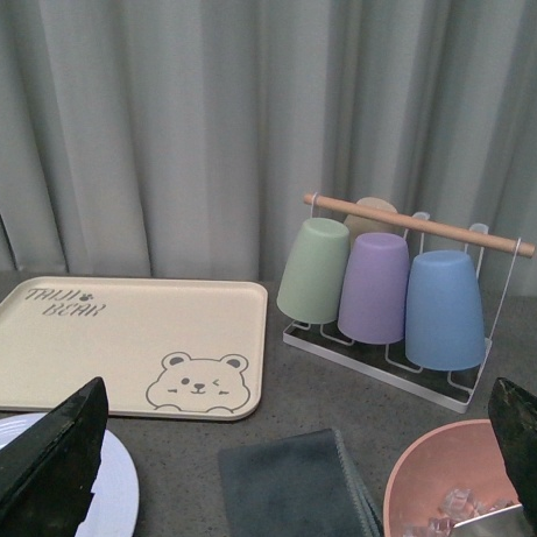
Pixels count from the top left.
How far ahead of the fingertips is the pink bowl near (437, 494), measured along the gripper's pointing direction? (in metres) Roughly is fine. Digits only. 0.16
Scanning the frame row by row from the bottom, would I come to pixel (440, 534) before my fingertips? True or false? true
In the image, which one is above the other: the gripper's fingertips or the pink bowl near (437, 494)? the gripper's fingertips
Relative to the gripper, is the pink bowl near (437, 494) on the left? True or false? false
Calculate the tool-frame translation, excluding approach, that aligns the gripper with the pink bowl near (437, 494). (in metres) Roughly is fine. right by 0.14, then down by 0.26
